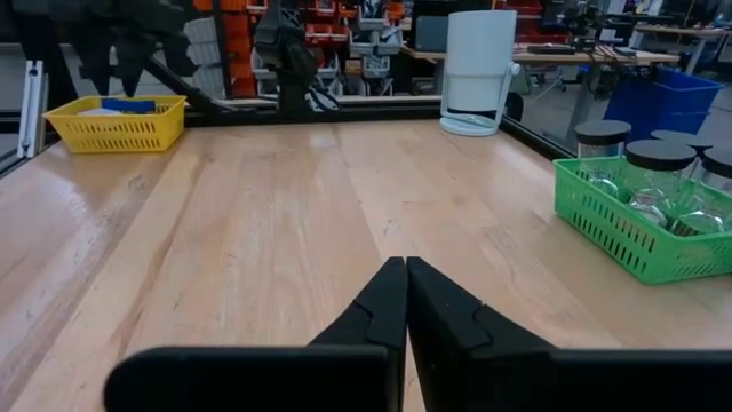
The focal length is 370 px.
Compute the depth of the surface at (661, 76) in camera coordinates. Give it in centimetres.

I'd estimate 246.2 centimetres.

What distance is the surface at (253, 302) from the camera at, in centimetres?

28.1 centimetres from the camera.

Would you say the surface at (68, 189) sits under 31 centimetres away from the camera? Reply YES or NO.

NO

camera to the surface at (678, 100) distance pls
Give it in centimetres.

231.9 centimetres or so.

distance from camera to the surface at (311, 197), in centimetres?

Estimated at 42.9 centimetres.

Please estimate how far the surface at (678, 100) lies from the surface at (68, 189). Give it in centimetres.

About 305.1 centimetres apart.

